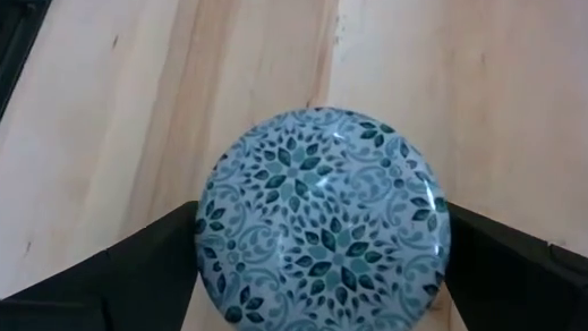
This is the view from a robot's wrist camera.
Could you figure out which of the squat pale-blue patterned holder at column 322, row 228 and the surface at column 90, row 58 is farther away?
the surface at column 90, row 58
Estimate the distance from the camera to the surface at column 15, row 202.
144 millimeters
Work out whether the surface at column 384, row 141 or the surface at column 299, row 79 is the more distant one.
the surface at column 299, row 79
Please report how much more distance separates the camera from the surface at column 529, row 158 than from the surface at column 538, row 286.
56 millimeters
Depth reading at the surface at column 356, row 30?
150 millimeters
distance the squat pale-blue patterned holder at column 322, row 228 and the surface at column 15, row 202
129 millimeters
